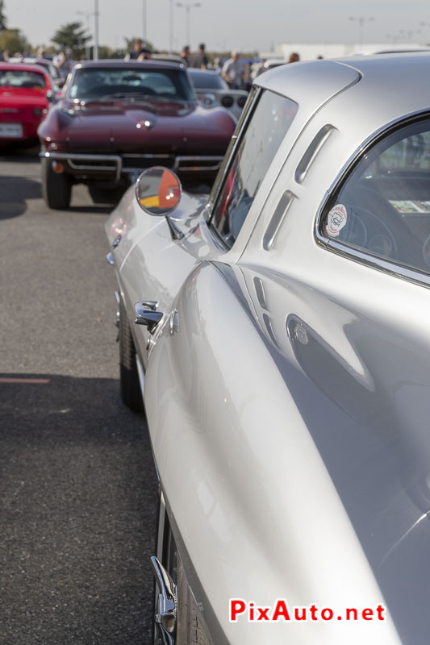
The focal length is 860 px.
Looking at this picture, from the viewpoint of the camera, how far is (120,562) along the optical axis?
8.71ft

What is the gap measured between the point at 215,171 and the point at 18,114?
586 cm

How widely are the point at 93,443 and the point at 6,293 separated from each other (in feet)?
9.31

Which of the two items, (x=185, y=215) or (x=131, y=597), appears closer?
(x=131, y=597)

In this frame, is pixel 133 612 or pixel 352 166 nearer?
pixel 352 166

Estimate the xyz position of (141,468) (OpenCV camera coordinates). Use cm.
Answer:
(-28, 56, 331)

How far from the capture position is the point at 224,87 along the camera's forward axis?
51.8 feet

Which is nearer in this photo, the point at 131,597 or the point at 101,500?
the point at 131,597

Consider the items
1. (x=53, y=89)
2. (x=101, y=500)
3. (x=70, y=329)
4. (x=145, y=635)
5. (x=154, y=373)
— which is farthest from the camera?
(x=53, y=89)

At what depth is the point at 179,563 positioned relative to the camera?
1.46 m

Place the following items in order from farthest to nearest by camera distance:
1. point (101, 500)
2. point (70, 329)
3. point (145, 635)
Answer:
point (70, 329) → point (101, 500) → point (145, 635)

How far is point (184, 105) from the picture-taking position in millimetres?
9500

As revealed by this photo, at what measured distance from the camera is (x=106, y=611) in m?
2.39

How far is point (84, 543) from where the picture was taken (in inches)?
109

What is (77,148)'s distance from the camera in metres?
8.55

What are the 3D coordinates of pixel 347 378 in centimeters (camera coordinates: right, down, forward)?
(21, 9, 138)

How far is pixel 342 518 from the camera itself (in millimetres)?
1083

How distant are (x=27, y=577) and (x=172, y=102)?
7.65 meters

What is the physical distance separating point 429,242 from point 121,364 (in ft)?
7.38

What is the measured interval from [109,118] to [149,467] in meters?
6.07

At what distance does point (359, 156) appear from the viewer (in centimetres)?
189

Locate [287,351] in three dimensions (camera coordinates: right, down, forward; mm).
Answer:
(122, 49, 1441)

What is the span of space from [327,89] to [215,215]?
0.72 meters
